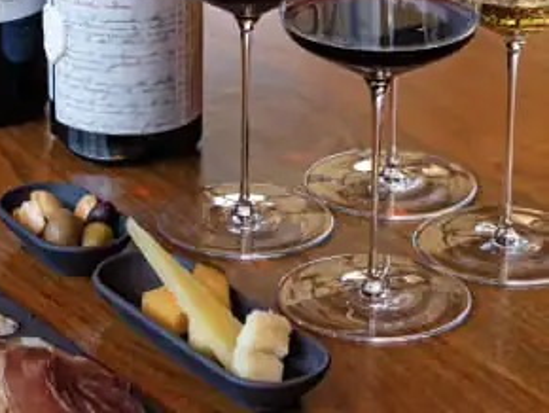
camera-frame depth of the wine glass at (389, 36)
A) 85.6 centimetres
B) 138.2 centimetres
B) 138.2 centimetres

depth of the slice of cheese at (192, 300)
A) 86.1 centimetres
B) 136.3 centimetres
B) 136.3 centimetres

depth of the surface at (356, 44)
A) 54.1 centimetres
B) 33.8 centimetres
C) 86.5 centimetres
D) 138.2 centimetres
D) 138.2 centimetres

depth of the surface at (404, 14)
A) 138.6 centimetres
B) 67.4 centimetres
A) 138.6 centimetres

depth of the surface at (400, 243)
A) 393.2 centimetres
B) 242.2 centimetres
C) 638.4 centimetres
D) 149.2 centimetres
D) 149.2 centimetres

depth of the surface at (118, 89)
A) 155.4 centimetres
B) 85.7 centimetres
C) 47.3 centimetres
A) 155.4 centimetres

